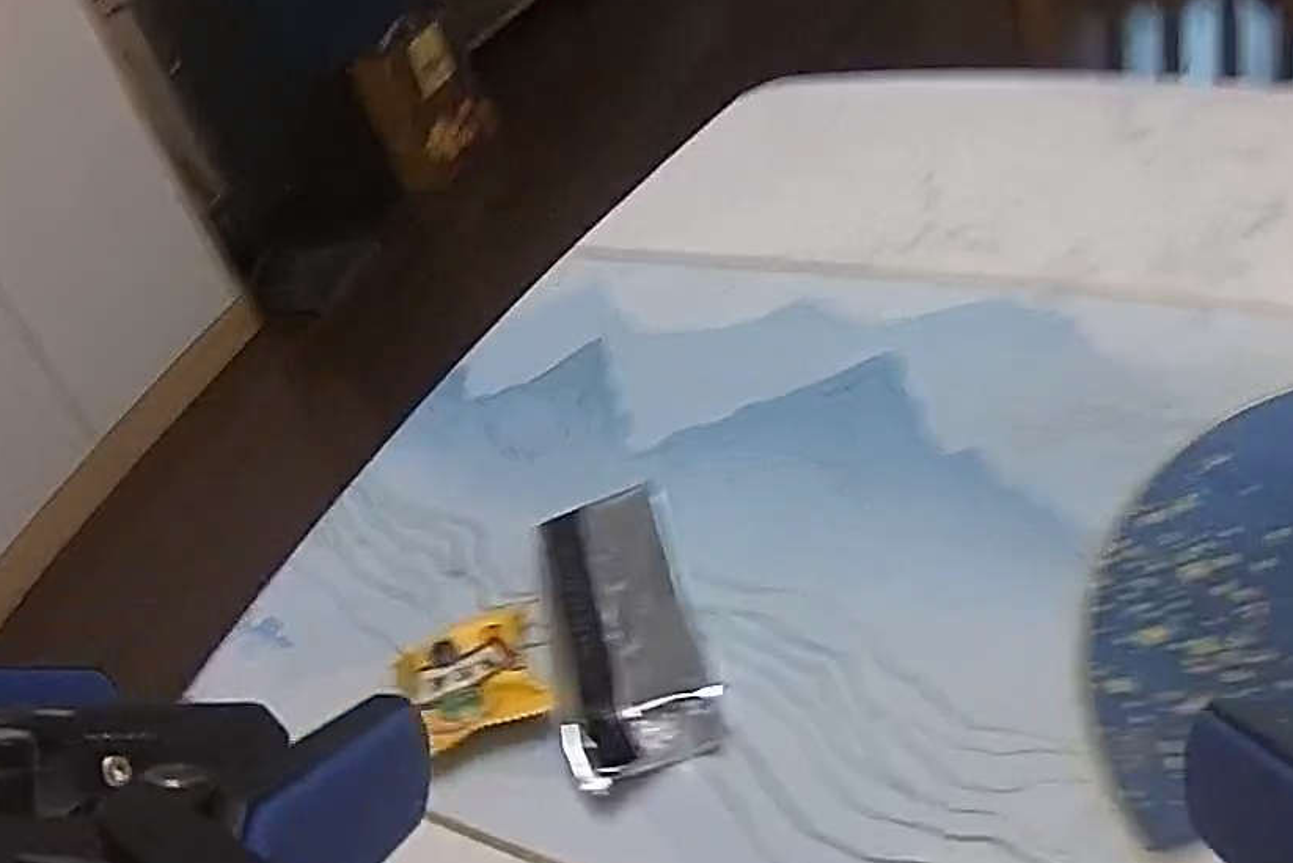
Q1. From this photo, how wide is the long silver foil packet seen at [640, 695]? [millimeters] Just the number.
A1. 46

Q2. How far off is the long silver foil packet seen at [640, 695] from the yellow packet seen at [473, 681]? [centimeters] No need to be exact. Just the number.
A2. 6

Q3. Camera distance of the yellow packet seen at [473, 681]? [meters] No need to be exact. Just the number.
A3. 0.36

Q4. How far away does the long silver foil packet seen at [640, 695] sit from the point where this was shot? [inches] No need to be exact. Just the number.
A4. 14

